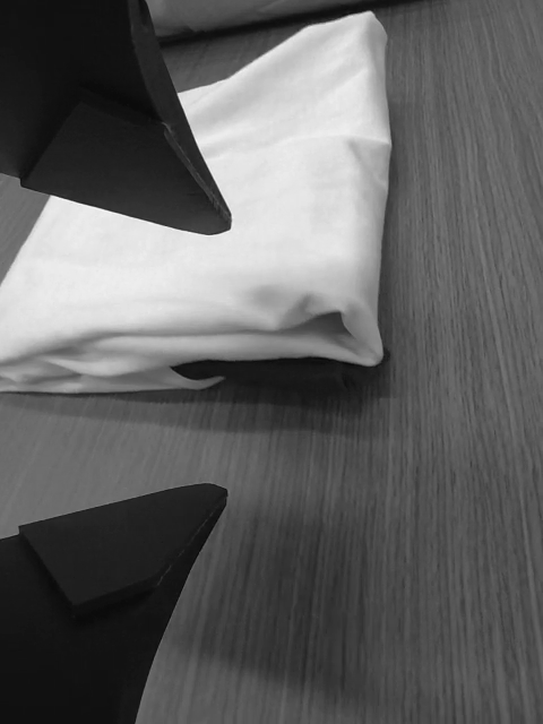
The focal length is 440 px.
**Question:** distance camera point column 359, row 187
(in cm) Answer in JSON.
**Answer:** {"result_cm": 20}

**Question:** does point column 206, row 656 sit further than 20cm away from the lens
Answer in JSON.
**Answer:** {"result": false}

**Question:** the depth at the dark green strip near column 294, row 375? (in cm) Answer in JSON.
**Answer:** {"result_cm": 18}

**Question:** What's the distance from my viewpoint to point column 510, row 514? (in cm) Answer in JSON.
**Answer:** {"result_cm": 15}

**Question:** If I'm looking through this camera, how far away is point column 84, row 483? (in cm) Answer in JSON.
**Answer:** {"result_cm": 19}

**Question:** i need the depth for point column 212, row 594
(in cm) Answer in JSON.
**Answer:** {"result_cm": 15}

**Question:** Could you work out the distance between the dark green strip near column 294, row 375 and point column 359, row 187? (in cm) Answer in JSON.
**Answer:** {"result_cm": 9}

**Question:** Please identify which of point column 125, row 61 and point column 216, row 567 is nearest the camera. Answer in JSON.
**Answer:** {"result": "point column 125, row 61"}

